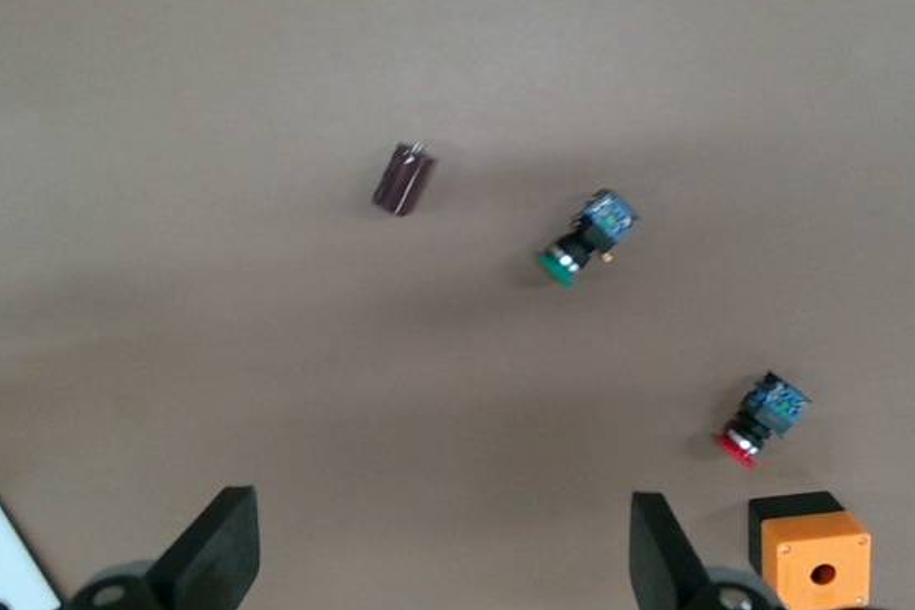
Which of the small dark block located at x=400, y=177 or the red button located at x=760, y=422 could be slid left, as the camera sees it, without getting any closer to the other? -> the small dark block
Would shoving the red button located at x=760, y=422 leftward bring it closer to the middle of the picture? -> yes
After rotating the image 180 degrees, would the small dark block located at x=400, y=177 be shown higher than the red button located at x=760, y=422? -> no
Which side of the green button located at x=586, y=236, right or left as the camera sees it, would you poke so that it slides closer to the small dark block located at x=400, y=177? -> right
